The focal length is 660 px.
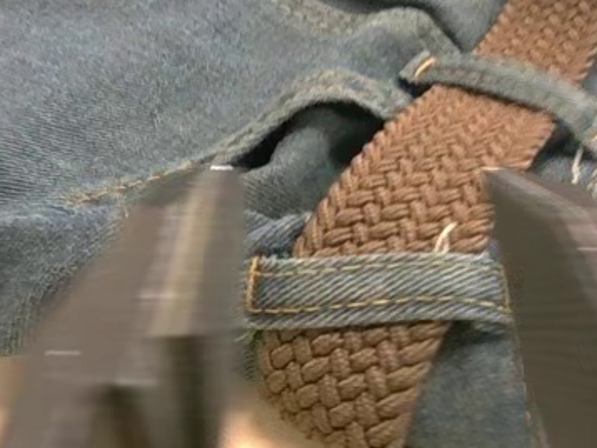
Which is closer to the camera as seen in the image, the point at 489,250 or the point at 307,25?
the point at 489,250

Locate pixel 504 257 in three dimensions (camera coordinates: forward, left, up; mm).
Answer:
(112, -35, -6)

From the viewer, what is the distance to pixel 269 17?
208 mm

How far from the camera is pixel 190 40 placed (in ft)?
0.658

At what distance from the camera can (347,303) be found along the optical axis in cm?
13.1

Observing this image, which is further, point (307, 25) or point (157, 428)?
point (307, 25)

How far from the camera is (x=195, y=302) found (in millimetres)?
68

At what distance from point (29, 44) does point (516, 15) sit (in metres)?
0.145

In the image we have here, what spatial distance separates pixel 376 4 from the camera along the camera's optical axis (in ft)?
0.689

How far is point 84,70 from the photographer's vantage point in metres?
0.190

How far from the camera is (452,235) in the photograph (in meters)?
0.136

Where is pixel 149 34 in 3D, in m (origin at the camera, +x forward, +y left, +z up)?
(0.200, 0.046, 0.059)

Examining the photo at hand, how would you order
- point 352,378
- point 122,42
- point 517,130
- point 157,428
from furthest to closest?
point 122,42
point 517,130
point 352,378
point 157,428

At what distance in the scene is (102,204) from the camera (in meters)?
0.163

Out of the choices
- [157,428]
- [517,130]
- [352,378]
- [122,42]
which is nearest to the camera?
[157,428]

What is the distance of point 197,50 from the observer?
19.8cm

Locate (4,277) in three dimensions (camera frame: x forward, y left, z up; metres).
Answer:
(0.141, 0.063, -0.011)

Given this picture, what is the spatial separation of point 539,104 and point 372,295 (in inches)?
2.92

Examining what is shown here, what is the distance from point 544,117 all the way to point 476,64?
0.082 feet

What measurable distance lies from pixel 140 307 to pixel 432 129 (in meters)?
0.110

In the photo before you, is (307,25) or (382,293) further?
(307,25)

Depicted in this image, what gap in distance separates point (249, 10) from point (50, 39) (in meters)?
0.062
